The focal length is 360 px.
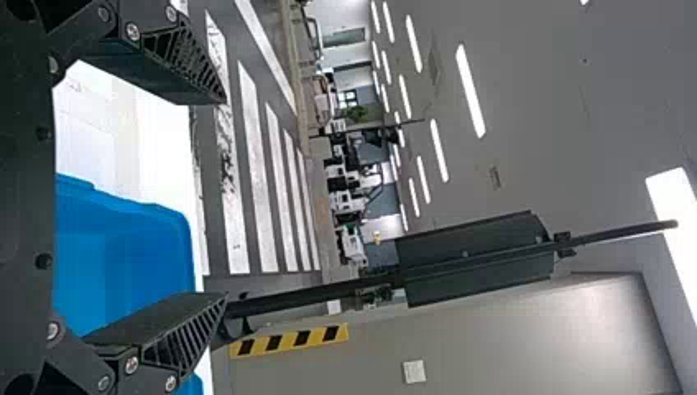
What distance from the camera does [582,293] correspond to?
7.353ft

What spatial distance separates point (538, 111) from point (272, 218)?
286.0cm

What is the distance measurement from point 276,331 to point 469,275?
1.450 m

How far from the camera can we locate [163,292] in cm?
43.9

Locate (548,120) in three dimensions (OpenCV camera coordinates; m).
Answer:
(1.663, -0.642, 3.041)

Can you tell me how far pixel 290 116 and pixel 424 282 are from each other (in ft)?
16.910

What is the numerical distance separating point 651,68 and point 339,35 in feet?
21.653

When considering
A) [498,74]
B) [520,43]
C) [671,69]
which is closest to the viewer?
[671,69]

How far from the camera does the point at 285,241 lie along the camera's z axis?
4348 mm

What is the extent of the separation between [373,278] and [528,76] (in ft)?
8.589

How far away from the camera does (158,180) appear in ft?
1.823

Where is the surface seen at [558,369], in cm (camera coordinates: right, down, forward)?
(125.3, 106.7, 217.4)

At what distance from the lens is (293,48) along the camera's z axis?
7.236 meters

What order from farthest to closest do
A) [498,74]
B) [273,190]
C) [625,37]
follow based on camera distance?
[273,190] → [498,74] → [625,37]

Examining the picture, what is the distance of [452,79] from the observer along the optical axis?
5364 mm

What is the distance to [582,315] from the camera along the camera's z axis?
222.0 cm

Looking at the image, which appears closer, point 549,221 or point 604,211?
point 604,211

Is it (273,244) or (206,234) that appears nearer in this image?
(206,234)

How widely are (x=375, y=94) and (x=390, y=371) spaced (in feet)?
22.150

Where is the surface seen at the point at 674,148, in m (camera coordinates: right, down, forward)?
(1.688, -0.247, 1.865)

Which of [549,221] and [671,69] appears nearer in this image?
[671,69]

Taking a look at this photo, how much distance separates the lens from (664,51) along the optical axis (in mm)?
1823

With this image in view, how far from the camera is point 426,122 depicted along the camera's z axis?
720.8 cm
